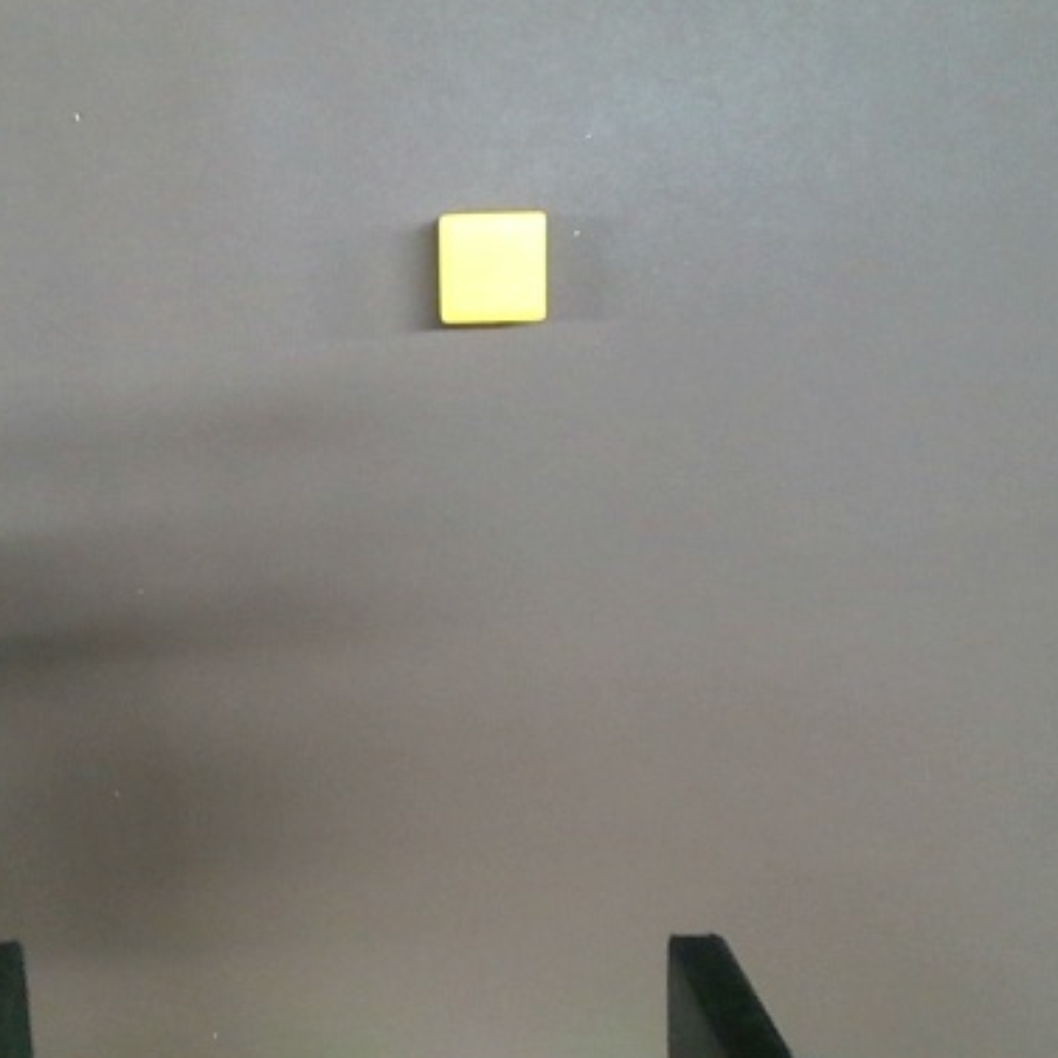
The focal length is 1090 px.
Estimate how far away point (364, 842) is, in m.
0.643
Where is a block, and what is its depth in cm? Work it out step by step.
Position in the image: (491, 268)
Opposite edges: (433, 271), (546, 266)
Apparent span = √((546 − 433)² + (271 − 266)²) = 113 px
Actual span ≈ 5.3 cm
Distance = focal length × actual span ÷ apparent span = 1090 × 5.3 ÷ 113 = 51.1 cm
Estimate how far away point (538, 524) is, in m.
0.589
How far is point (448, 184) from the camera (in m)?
0.541
